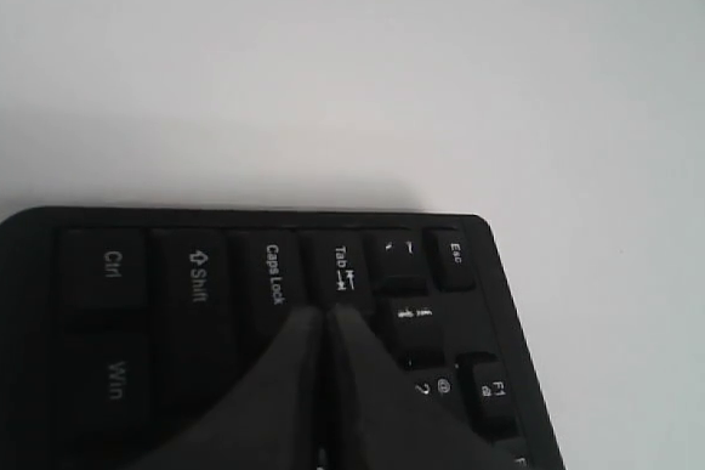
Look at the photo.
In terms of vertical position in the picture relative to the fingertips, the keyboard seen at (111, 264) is further up.
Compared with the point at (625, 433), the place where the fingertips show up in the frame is higher.
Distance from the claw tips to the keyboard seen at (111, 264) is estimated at 52 millimetres.
